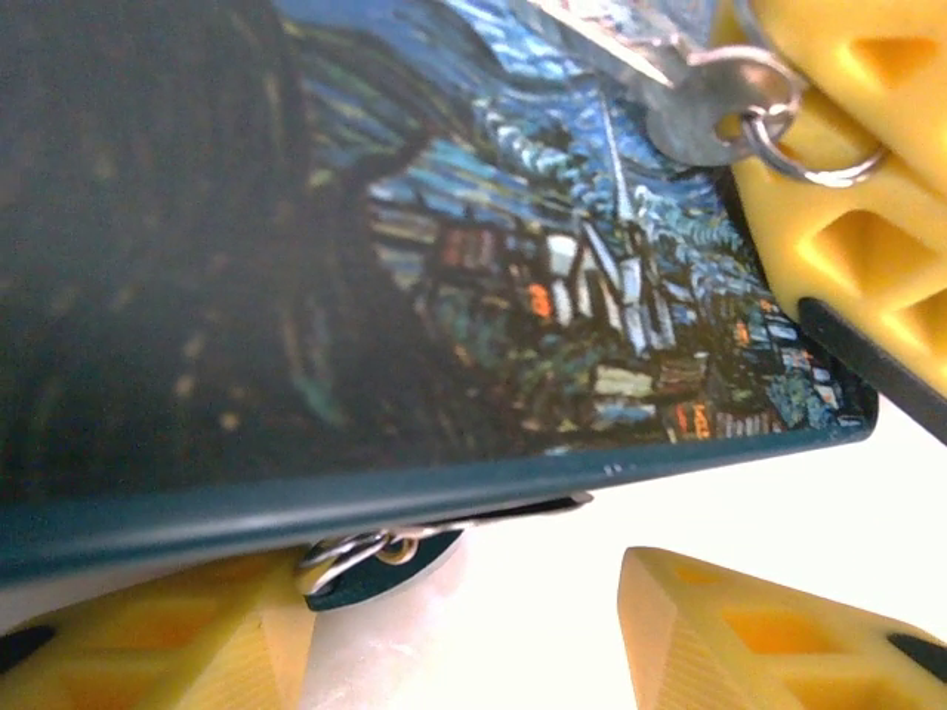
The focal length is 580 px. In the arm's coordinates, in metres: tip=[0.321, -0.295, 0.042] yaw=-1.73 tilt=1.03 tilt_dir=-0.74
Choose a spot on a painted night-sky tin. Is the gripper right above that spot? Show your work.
Painted night-sky tin: at (444, 296)
Where the gripper would land: (378, 571)
Error right in the picture ≈ -0.042 m, ignoring height (the point only appears right of the landing spot because of the viewpoint)
Error up in the picture ≈ 0.020 m
Picture right, in the arm's axes = (cos(yaw), sin(yaw)) = (cos(-1.73), sin(-1.73)) = (-0.159, -0.987)
Picture up, in the arm's axes = (-sin(yaw), cos(yaw)) = (0.987, -0.159)
Move = error right * picture right + error up * picture up = -0.042 * (-0.159, -0.987) + 0.020 * (0.987, -0.159) = (0.026, 0.038) m
Target = tip + move = (0.321, -0.295) + (0.026, 0.038) = (0.347, -0.257) m
Distance to move = sqrt(0.026^2 + 0.038^2) = 0.046 m
Lined up (within 0.02 m)? 0.046 >= 0.02, so no
